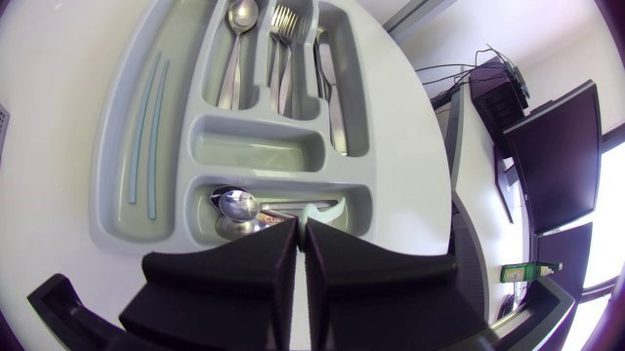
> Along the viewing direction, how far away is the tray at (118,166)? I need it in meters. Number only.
0.155
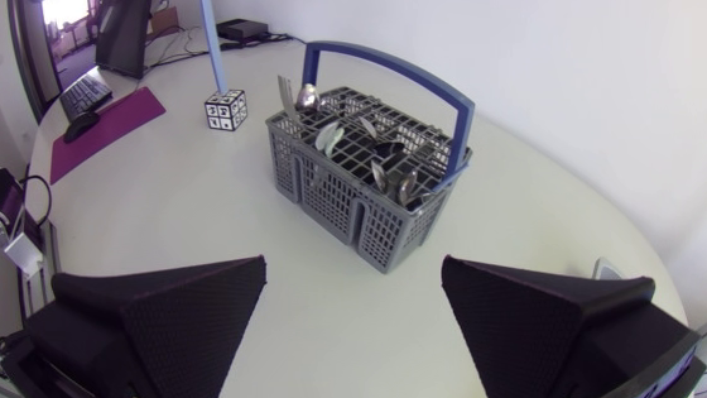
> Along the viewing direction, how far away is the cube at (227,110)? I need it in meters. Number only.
0.476
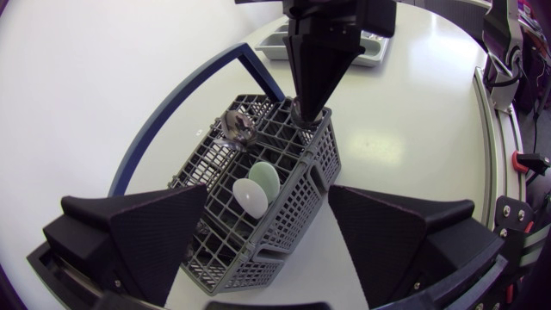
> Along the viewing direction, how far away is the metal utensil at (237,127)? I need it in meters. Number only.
0.190
